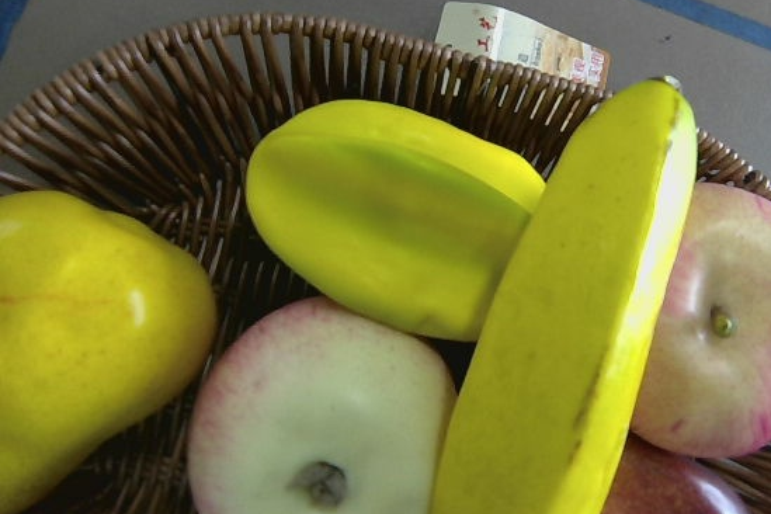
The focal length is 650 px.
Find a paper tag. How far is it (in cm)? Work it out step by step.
Location: (497, 33)
Opposite edges: (441, 17), (608, 65)
Size in pixels = sqrt((608 - 441)**2 + (65 - 17)**2) = 174 px
Actual size ~ 7.2 cm
Depth = focal length * actual size / size in pixels = 650 * 7.2 / 174 = 26.9 cm
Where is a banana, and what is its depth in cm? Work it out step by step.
Location: (544, 407)
Opposite edges: (496, 294), (650, 340)
Size in pixels = sqrt((650 - 496)**2 + (340 - 294)**2) = 161 px
Actual size ~ 3.8 cm
Depth = focal length * actual size / size in pixels = 650 * 3.8 / 161 = 15.3 cm
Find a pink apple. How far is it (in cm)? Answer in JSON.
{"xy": [750, 332], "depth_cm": 18.0}
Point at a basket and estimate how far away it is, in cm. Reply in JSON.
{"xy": [148, 131], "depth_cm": 21.4}
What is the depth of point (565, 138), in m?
0.230
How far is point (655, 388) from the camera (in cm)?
17.8
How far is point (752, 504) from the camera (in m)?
0.240
